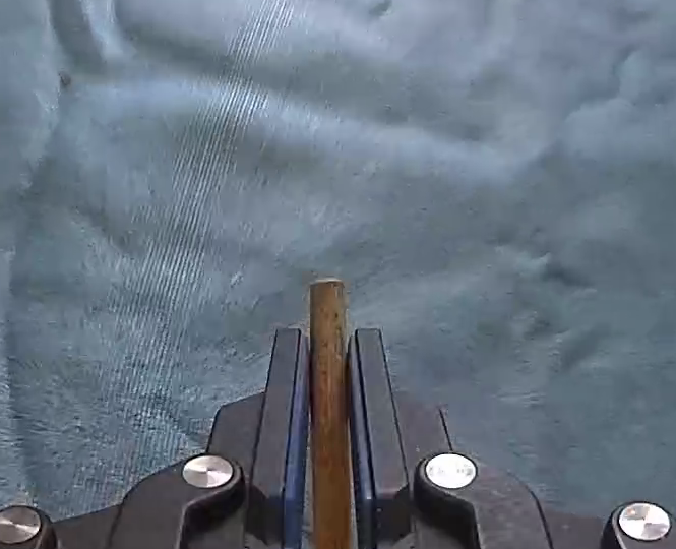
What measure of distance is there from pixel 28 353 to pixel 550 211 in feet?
0.574

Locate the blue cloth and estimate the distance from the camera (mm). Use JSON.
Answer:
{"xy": [234, 118], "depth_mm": 201}

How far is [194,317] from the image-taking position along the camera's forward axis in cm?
17.1

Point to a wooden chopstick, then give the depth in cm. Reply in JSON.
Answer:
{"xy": [332, 423], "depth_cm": 11.1}

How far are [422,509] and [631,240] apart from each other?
0.173 meters

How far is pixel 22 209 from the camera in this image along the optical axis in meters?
0.171

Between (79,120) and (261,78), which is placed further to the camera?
(261,78)

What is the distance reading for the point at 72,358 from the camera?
0.158 meters

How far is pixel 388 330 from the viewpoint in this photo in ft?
0.597

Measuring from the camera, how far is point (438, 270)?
7.62 inches

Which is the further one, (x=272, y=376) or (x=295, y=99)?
(x=295, y=99)

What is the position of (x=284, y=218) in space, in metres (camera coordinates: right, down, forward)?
(-0.016, -0.017, 0.190)

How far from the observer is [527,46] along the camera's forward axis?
0.812ft

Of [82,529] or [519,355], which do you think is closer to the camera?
[82,529]

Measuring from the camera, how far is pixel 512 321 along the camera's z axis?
0.192 metres

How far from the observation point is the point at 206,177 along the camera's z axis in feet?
0.622

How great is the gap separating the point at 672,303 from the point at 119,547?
0.675 ft

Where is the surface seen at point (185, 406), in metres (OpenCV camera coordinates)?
(-0.040, 0.036, 0.160)

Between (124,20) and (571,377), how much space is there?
0.201 meters
